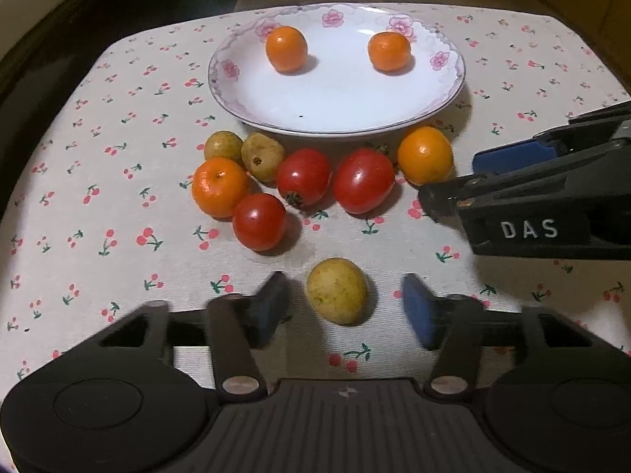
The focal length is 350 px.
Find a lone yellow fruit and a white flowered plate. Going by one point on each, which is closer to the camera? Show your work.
Lone yellow fruit: at (336, 289), depth ~ 14.7 cm
White flowered plate: at (339, 114), depth ~ 23.5 cm
Depths: 14.7 < 23.5
Closer to the camera: lone yellow fruit
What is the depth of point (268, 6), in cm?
39.2
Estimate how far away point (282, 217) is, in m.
0.174
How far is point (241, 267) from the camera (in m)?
0.175
